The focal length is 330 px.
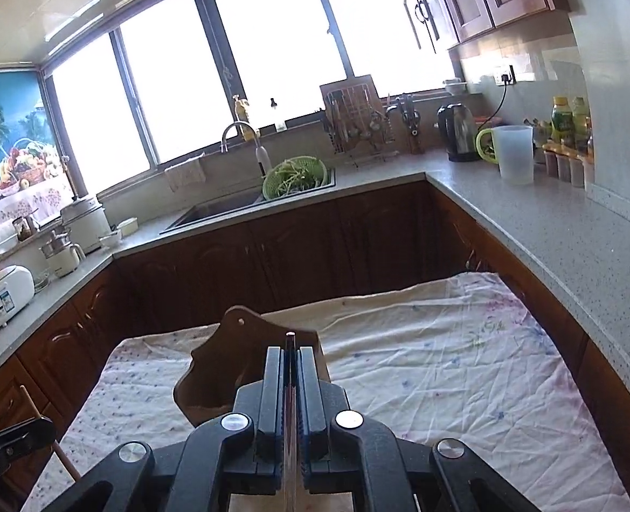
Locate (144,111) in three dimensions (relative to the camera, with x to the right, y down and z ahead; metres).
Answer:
(-1.074, -0.953, 1.795)

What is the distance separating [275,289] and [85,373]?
885 millimetres

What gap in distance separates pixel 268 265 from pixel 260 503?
1.094 meters

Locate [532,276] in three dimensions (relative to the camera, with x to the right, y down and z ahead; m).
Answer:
(0.385, 0.031, 0.495)

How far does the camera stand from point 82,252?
1.369 metres

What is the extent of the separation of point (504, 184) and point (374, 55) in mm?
1226

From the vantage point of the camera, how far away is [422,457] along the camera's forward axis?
0.066m

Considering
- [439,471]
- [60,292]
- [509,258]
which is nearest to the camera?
[439,471]

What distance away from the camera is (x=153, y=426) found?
0.413 m

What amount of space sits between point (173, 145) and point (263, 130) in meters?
0.645

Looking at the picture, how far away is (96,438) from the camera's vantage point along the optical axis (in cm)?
39.4

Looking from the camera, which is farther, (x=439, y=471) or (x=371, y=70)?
(x=371, y=70)

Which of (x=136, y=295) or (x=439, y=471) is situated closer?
(x=439, y=471)

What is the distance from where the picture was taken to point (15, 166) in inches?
53.93

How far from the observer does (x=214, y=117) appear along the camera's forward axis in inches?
71.24

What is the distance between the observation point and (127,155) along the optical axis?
189.6cm

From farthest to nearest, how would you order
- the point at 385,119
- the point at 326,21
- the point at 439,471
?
the point at 326,21, the point at 385,119, the point at 439,471

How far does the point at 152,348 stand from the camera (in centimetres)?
60.6

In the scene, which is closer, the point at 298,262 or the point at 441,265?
the point at 441,265

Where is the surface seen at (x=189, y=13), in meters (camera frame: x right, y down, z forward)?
(-0.720, -1.504, 1.530)

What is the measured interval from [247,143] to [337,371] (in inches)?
57.88

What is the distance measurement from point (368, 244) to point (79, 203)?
1.545 meters

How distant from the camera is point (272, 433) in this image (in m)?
0.073
